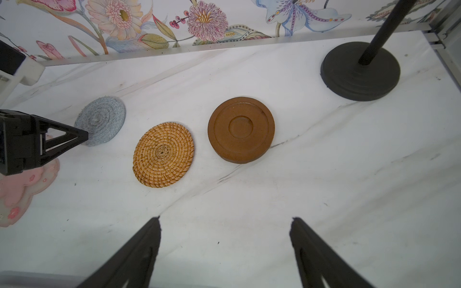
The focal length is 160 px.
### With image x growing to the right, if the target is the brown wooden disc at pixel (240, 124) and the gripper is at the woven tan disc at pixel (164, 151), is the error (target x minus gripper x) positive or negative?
Positive

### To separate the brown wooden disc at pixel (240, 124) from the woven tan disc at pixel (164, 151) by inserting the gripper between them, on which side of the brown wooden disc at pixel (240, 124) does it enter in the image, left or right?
Left

